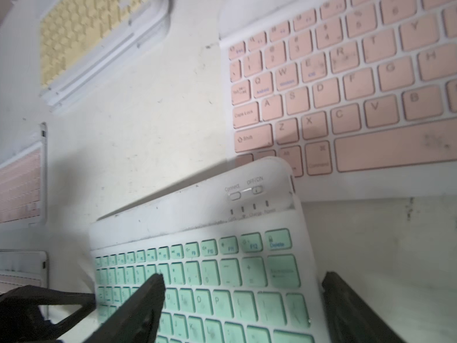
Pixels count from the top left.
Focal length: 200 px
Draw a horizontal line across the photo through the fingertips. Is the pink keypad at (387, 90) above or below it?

Above

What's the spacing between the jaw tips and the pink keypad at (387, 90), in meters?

Approx. 0.128 m

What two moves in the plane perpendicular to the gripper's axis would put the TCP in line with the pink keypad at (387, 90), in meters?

Right by 0.083 m and up by 0.076 m

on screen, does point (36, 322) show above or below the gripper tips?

Below

